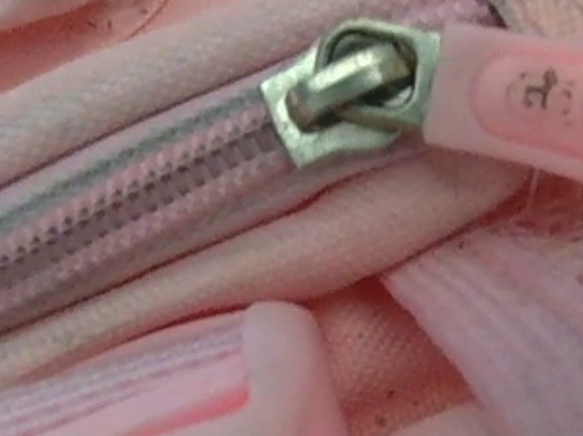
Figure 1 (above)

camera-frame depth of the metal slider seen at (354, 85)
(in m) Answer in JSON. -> {"result_m": 0.068}
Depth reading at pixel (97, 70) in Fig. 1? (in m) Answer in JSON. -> {"result_m": 0.074}
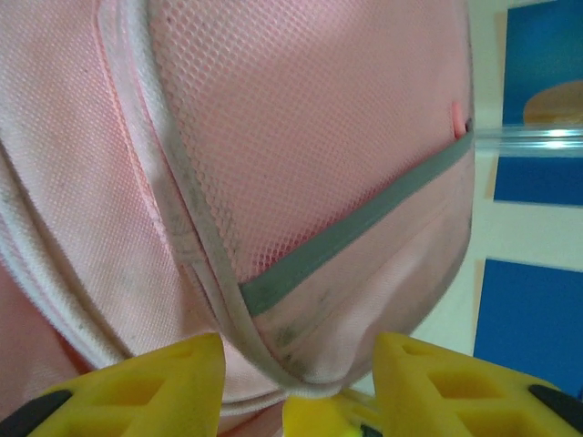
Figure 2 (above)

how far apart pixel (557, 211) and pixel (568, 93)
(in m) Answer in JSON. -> {"result_m": 0.192}
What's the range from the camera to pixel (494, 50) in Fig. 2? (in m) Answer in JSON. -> {"result_m": 0.519}
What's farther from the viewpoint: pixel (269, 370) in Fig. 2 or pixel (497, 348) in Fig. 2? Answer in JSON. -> {"result": "pixel (497, 348) in Fig. 2"}
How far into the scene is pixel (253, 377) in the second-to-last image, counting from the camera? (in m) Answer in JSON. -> {"result_m": 0.063}
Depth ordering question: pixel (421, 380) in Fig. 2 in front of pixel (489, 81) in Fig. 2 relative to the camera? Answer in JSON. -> {"result": true}
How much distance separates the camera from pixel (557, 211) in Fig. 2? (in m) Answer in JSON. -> {"result_m": 0.603}
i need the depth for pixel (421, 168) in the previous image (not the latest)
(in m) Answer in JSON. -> {"result_m": 0.073}
